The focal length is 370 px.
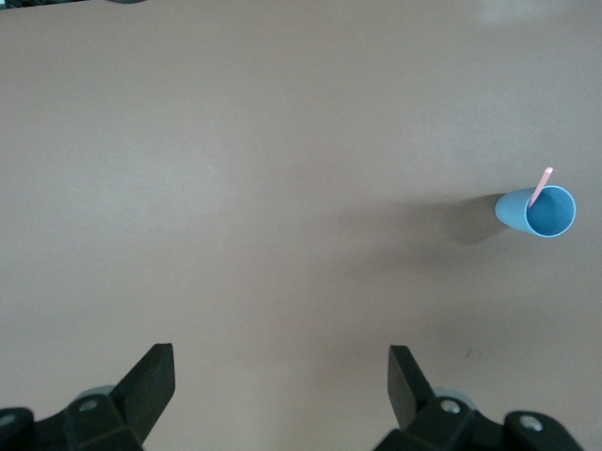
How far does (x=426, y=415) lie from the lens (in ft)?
0.343

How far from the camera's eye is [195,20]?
0.592 m

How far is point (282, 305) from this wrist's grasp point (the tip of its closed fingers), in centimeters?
48.2

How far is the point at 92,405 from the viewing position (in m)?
0.107

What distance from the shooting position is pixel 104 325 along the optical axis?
2.085ft

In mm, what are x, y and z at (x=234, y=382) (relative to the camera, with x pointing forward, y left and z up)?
(651, 124, -275)

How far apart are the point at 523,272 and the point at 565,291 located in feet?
0.285

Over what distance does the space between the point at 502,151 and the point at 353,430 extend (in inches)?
22.25

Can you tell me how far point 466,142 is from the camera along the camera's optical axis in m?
0.621

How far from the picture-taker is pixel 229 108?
607 millimetres

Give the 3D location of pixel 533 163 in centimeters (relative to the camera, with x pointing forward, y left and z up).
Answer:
(62.7, -39.8, 11.4)

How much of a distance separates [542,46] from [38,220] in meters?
0.904

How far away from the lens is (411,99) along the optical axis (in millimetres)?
612

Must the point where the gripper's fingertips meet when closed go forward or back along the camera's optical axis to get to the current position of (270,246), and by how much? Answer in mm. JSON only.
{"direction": "forward", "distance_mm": 466}

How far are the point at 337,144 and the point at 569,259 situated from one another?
46.3 centimetres

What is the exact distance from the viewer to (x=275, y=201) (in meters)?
0.623

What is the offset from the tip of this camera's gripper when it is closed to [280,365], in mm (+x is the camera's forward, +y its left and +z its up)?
(486, 31, -180)

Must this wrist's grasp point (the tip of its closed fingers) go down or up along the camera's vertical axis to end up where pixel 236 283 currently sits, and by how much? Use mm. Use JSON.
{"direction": "down", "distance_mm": 31}

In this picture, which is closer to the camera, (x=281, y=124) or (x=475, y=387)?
(x=281, y=124)

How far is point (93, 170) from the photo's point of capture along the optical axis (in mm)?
611

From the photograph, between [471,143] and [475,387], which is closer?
[471,143]

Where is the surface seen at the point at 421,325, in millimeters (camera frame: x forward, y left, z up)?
(649, -211, -172)

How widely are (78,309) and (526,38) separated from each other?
2.939 feet

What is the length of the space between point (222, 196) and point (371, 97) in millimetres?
302
